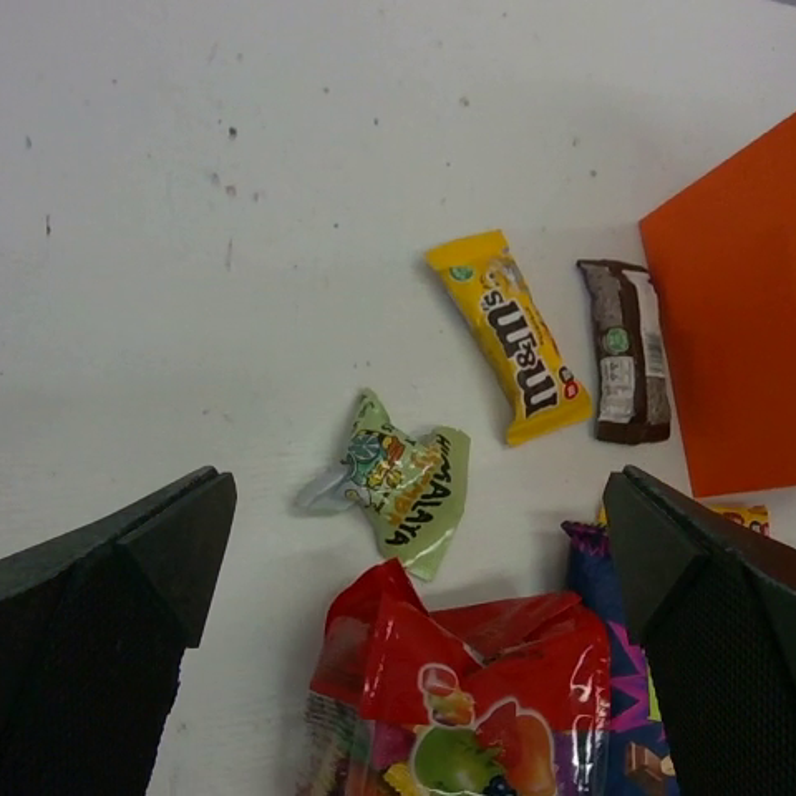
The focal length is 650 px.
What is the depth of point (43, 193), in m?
0.338
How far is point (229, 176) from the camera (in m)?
0.378
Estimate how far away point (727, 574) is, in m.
0.085
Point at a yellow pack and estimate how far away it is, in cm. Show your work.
Pixel: (478, 272)
Edge pixels: (468, 237), (553, 430)
Size in the image = sqrt((553 - 468)^2 + (430 - 237)^2) = 211 px
Actual size: about 13.3 cm
Distance = focal length * actual size / size in the image = 650 * 13.3 / 211 = 41.0 cm
